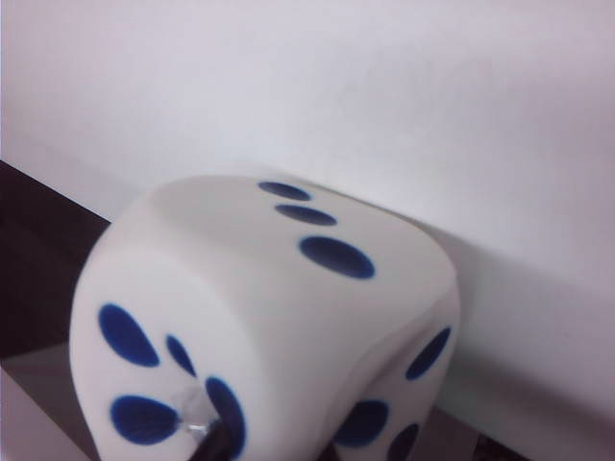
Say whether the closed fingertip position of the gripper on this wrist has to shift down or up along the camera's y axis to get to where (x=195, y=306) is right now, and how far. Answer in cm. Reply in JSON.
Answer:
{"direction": "up", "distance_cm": 2.3}

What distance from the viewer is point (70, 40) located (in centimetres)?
21.9

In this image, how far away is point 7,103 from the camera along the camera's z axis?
0.263m

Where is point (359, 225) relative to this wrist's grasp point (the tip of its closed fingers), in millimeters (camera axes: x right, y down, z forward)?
(22, -38, 26)

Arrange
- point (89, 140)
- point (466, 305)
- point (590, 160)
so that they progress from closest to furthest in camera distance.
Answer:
point (590, 160) → point (466, 305) → point (89, 140)

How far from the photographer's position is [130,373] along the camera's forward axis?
94 millimetres

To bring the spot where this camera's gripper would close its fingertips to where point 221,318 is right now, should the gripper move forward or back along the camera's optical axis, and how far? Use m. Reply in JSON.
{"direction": "back", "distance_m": 0.019}

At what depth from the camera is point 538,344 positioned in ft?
0.399

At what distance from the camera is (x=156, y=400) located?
9.0cm

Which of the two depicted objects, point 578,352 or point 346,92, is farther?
point 346,92

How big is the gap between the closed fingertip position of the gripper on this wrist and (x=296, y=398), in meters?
0.025

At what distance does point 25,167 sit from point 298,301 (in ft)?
0.841

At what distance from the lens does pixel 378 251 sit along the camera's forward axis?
0.360 feet

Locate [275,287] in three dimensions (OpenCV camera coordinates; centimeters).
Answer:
(-0.7, 1.1, 8.1)

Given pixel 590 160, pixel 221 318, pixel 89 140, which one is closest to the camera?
pixel 221 318

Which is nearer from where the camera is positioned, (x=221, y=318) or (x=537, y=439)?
(x=221, y=318)

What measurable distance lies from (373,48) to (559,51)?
0.051 meters

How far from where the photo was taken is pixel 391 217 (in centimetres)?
13.8

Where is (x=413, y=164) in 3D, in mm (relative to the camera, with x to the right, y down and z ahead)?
(31, -20, 133)

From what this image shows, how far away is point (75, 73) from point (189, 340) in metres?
0.197

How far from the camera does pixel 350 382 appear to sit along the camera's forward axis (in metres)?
0.079

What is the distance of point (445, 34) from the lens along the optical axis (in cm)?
12.2

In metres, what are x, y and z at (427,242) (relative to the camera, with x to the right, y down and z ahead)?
(0.034, 0.004, 0.131)

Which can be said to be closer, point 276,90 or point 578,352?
point 578,352

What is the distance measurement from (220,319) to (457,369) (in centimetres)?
8.9

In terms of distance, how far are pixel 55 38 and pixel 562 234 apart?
248 millimetres
